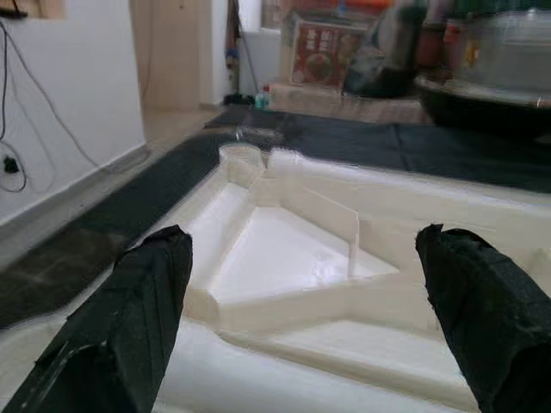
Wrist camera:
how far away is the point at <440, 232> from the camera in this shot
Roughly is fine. Maybe 9 cm.
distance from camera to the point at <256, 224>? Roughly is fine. That's 31 cm.
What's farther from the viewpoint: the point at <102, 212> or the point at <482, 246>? The point at <102, 212>, it's more distant.
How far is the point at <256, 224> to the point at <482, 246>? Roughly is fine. They're about 23 cm apart.
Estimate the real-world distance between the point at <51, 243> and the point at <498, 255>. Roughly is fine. Roughly 33 cm.
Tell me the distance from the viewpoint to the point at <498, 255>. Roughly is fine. The point at <498, 255> sits about 8 cm away.
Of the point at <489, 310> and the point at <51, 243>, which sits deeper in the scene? That's the point at <51, 243>.
